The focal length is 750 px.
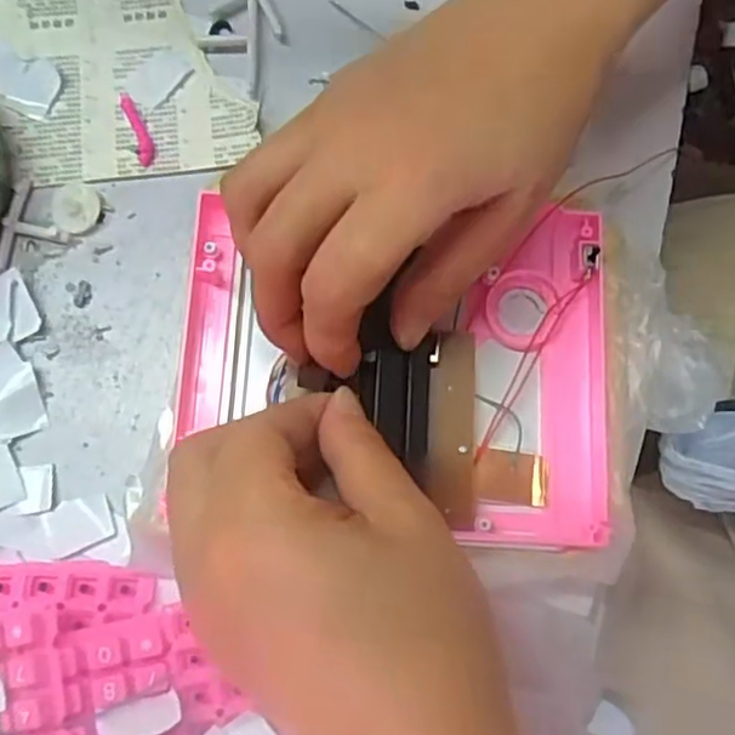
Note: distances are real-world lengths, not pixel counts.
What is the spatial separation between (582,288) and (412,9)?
17.2cm

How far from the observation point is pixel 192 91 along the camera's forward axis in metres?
0.36

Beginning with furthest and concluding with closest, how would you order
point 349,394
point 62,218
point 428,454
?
point 62,218 > point 428,454 > point 349,394

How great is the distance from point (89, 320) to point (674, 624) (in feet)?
0.99

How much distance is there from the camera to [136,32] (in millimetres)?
365

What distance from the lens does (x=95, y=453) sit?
1.055 feet

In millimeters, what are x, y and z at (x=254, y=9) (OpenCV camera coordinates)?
(-55, -172, 362)

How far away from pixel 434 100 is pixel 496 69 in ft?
0.07

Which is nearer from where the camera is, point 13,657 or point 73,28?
point 13,657

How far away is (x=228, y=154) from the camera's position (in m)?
0.35

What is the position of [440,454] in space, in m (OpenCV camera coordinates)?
(0.028, 0.033, 0.283)

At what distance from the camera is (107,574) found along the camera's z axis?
0.967 feet

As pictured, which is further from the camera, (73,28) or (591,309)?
(73,28)

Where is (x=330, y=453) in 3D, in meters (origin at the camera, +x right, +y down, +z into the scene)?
(-0.011, 0.026, 0.231)

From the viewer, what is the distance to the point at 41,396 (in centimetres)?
32.5

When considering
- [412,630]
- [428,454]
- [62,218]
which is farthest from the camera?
[62,218]

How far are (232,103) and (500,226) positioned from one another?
17.7 cm

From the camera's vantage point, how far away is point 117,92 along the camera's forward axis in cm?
35.7

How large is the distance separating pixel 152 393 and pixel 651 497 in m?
0.24

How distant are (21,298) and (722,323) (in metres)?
0.35

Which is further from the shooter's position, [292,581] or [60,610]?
[60,610]

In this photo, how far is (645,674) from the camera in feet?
1.17

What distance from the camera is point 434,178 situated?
216mm
